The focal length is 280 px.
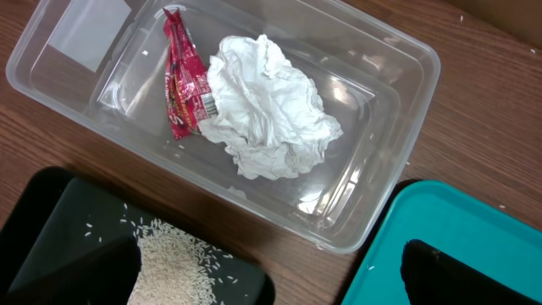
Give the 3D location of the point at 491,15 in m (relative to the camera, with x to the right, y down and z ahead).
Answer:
(0.271, -0.170, 0.336)

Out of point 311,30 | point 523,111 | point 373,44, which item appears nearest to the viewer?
point 373,44

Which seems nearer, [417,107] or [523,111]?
[417,107]

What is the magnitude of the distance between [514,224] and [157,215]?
40.4 centimetres

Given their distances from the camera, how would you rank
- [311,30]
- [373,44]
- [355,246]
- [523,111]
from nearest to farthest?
[355,246] → [373,44] → [311,30] → [523,111]

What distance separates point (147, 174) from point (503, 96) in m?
0.44

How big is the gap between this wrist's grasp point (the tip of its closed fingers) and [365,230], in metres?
0.14

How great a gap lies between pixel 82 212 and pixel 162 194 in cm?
9.1

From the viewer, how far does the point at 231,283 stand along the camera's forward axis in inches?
11.92

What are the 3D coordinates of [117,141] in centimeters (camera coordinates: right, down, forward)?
(-16.2, -1.3, 28.7)

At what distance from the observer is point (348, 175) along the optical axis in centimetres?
31.8

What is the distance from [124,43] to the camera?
0.32 metres

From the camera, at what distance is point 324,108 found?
325mm

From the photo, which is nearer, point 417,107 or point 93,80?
point 417,107

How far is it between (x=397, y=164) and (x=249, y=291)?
209 millimetres

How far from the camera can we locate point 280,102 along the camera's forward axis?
11.66 inches

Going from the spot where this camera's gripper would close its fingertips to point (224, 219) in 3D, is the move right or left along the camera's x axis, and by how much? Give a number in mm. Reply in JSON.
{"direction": "left", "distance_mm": 53}

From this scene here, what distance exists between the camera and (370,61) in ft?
0.97

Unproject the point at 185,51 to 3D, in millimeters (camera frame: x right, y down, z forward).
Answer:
(-96, -113, 304)

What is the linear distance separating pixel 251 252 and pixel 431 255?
0.25 meters

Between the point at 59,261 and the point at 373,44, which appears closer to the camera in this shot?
the point at 373,44

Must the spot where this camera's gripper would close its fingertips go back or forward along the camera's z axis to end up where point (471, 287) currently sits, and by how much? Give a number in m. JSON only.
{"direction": "back", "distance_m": 0.031}

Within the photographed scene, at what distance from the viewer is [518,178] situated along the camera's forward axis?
0.33m

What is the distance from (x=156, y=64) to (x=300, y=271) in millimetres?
292

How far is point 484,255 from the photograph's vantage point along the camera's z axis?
12.25 inches

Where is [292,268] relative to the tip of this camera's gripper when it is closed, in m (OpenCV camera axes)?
(0.024, 0.096, 0.214)

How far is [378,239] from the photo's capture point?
0.31 m
